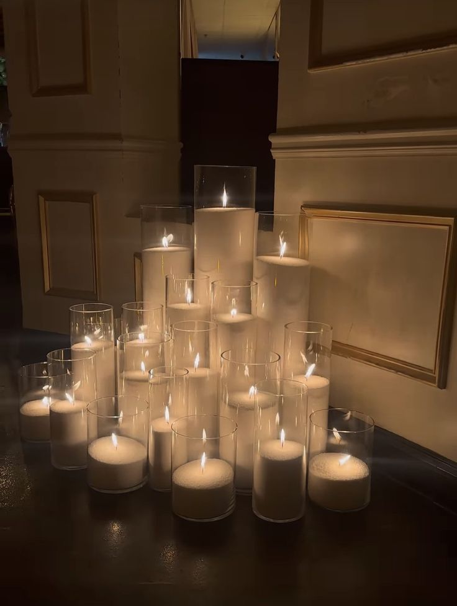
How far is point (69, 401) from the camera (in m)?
1.136
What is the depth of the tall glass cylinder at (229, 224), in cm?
134.8
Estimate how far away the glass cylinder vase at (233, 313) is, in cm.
122.0
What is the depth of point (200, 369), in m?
1.131
